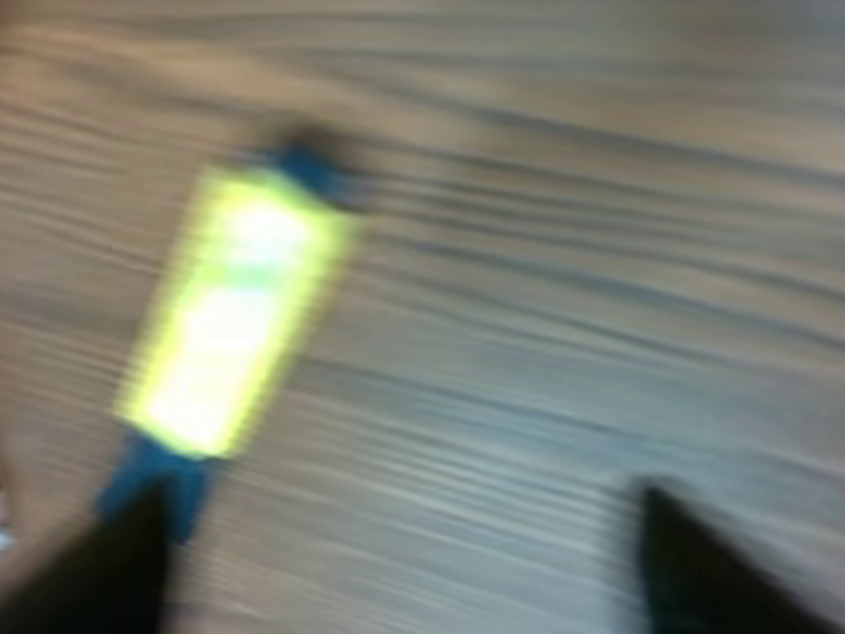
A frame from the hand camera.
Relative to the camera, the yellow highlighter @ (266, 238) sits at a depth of 0.170 m.
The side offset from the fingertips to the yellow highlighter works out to 0.032 m left.
